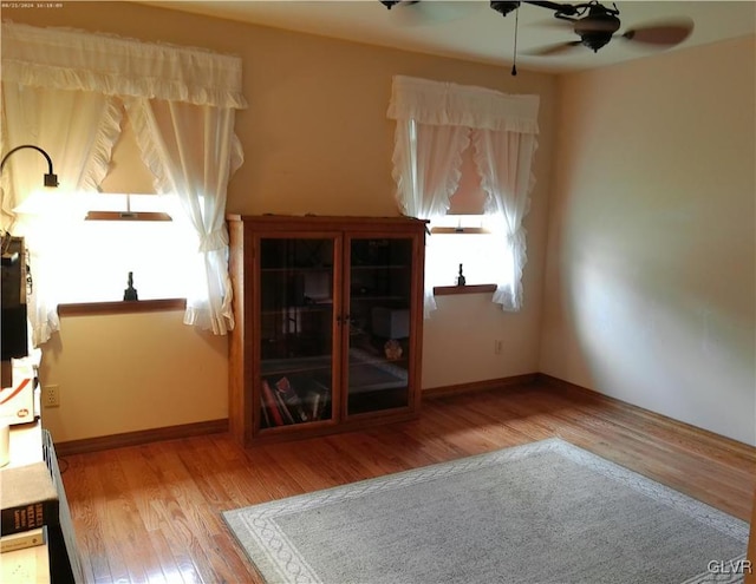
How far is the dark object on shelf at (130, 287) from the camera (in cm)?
341.3
